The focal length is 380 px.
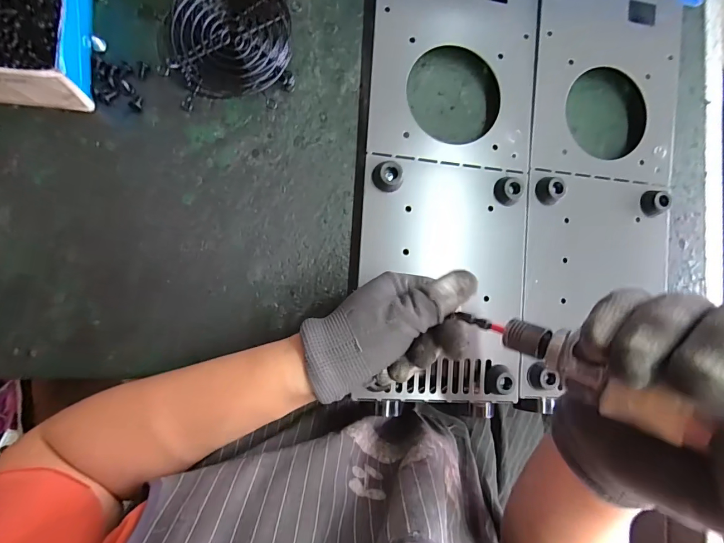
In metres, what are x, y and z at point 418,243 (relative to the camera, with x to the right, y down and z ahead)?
(0.049, -0.023, 0.326)

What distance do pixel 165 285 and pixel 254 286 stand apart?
0.227 feet

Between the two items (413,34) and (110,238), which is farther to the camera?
(413,34)

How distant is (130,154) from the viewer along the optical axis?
1.001 feet

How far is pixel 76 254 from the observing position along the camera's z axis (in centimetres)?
29.6

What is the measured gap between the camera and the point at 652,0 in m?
0.370

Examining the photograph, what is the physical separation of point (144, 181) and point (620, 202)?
0.422m

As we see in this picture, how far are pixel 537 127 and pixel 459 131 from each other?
0.230 feet

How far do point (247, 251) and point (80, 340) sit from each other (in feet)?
0.465

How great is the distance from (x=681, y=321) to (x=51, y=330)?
38.7cm

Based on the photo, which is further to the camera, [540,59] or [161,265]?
[540,59]

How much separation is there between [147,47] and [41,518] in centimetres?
32.8

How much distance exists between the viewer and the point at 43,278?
0.947 ft

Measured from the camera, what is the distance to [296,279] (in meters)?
0.322

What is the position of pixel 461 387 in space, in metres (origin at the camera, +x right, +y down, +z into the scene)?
(0.086, 0.101, 0.325)

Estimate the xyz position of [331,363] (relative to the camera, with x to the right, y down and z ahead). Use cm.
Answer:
(-1.8, 5.6, 22.7)

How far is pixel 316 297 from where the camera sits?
12.72 inches

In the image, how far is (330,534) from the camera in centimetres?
22.6

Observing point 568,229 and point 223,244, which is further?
point 568,229

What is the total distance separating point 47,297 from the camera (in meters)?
0.288

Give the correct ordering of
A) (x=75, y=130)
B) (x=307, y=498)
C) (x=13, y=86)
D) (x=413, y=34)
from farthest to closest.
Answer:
(x=413, y=34) > (x=75, y=130) > (x=13, y=86) > (x=307, y=498)

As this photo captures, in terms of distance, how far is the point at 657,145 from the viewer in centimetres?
36.7

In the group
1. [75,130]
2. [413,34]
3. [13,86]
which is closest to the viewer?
[13,86]
